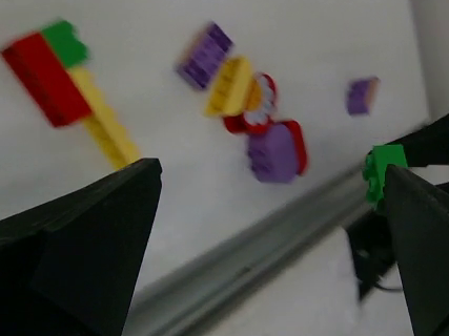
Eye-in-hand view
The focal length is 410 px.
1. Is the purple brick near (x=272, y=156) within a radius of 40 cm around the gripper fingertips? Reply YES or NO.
YES.
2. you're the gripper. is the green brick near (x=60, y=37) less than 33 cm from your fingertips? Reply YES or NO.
YES.
